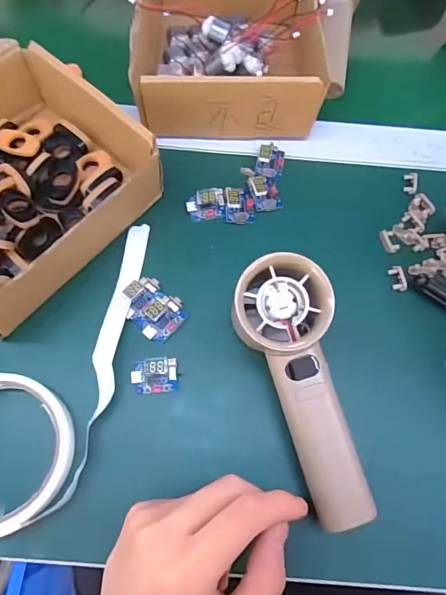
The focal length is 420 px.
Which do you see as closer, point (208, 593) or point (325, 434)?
point (208, 593)

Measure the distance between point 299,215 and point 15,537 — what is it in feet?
0.940

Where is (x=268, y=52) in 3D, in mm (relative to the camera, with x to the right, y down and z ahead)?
(43, -229, 394)

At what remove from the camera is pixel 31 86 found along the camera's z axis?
1.111 ft

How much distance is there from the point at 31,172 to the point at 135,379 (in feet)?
0.573

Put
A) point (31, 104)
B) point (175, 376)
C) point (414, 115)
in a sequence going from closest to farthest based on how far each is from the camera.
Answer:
point (175, 376), point (31, 104), point (414, 115)

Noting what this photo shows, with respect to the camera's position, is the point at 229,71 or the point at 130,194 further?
the point at 229,71

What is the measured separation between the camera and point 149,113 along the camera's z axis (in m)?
0.324

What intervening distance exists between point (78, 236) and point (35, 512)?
6.55 inches

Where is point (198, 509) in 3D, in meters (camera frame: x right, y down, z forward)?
(-0.012, 0.105, 0.210)

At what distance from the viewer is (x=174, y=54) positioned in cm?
37.3

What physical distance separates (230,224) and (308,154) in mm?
95

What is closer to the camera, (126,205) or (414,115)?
(126,205)

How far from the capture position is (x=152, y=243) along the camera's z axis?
320 millimetres

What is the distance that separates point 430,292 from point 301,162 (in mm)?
145

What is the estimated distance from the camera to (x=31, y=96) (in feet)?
1.132

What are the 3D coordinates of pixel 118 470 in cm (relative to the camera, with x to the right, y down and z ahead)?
(-6.7, 11.1, 27.0)

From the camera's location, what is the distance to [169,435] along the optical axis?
0.904 ft

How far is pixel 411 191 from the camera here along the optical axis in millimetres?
341

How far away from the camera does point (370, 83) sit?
0.473 m

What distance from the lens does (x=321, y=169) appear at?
1.148 feet

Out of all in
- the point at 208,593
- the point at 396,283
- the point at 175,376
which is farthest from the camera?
the point at 396,283

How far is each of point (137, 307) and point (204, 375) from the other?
67mm
